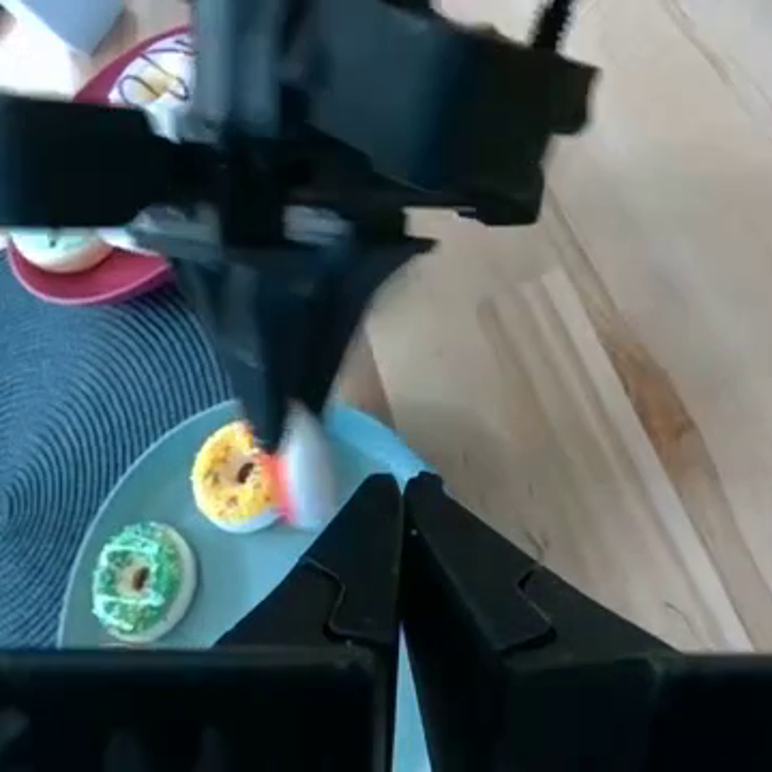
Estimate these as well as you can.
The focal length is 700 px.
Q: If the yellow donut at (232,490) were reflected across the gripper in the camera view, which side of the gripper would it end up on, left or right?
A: right
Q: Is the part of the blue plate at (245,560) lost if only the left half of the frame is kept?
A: no
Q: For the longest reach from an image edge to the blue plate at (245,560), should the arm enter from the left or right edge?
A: right
